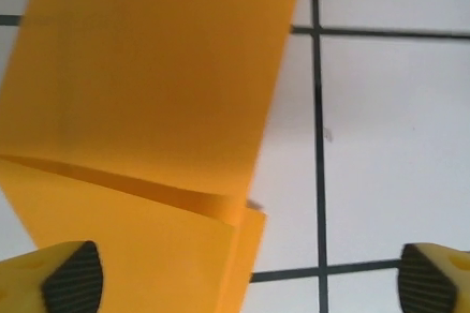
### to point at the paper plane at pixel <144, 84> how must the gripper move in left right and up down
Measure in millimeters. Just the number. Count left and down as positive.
40, -8

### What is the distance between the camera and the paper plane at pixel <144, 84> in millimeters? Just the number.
162

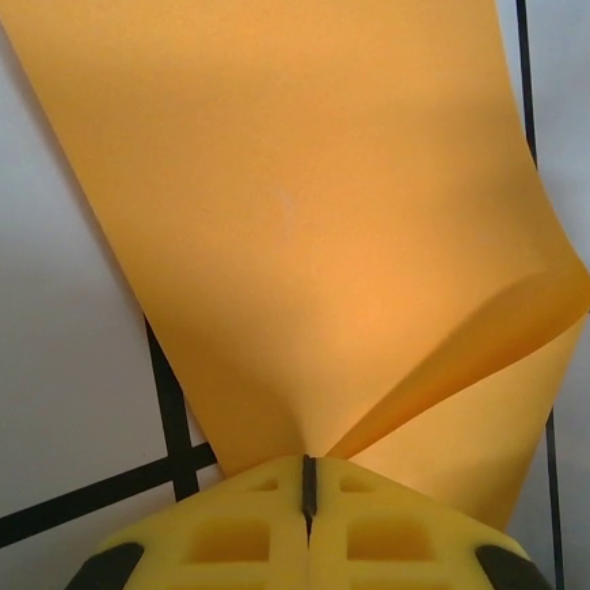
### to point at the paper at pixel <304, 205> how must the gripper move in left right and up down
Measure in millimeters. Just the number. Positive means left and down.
1, -43

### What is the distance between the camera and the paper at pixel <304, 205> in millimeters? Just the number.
95

